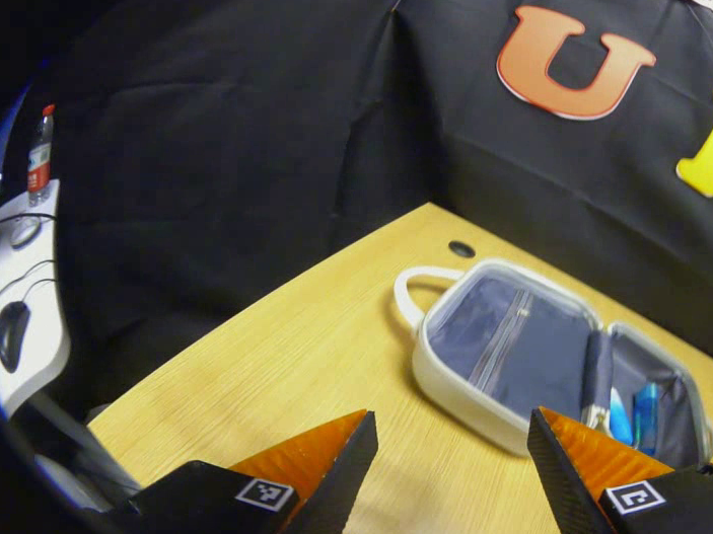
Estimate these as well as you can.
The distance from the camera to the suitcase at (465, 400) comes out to 0.227 m.
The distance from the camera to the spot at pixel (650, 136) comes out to 0.351 m.
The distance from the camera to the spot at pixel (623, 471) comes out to 0.055 m.
